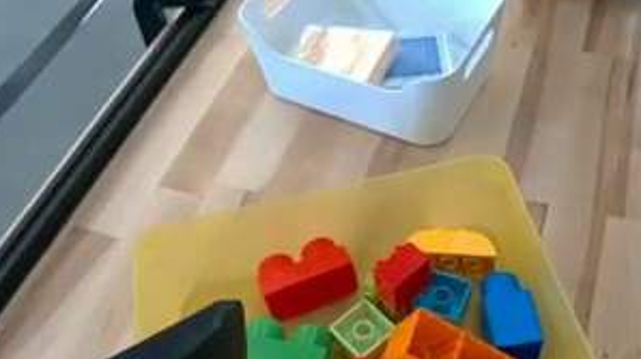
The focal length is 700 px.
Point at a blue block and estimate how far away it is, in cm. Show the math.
Pixel: (515, 334)
Endpoints: (482, 317), (538, 317)
Size in the image = 538 - 482 = 56 px
Physical size ≈ 3.5 cm
Depth = focal length · physical size / size in the image = 700 · 3.5 / 56 = 43.8 cm
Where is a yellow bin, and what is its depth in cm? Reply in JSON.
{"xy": [198, 254], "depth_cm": 48.2}
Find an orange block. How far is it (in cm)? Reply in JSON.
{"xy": [437, 355], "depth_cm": 41.5}
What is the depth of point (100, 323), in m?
0.491
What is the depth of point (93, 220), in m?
0.550
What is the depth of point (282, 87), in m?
0.610
